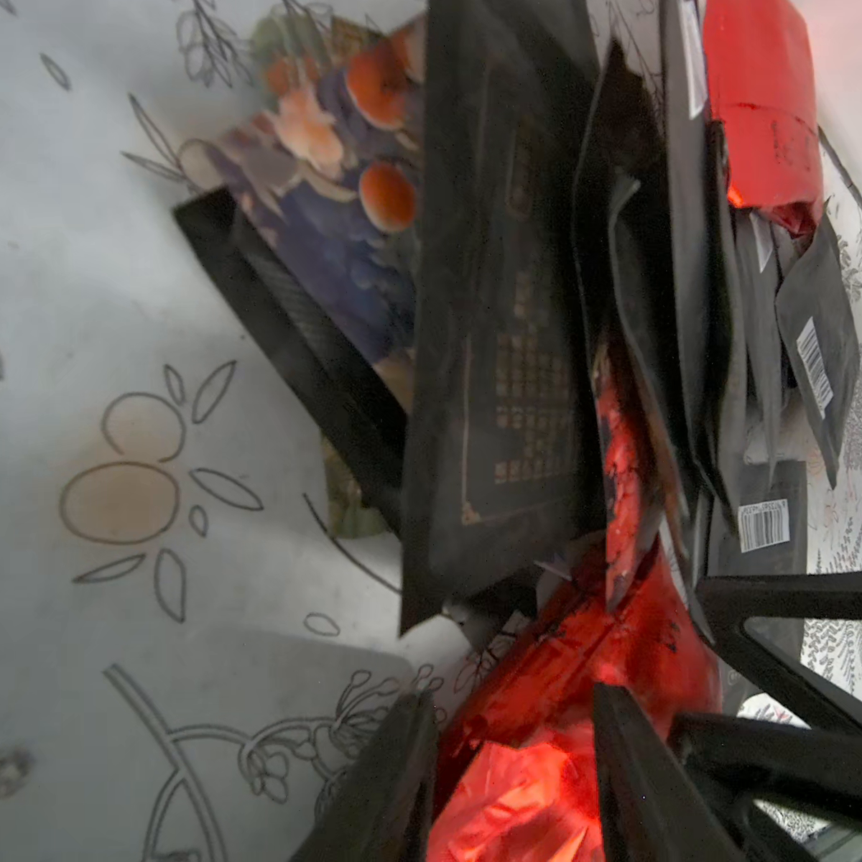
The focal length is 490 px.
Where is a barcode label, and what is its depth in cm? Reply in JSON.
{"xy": [807, 343], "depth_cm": 18.2}
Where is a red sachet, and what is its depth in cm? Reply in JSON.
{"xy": [758, 55], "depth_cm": 10.9}
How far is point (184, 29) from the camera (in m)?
0.068
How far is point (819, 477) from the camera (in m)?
0.228
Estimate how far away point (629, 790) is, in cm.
6.9
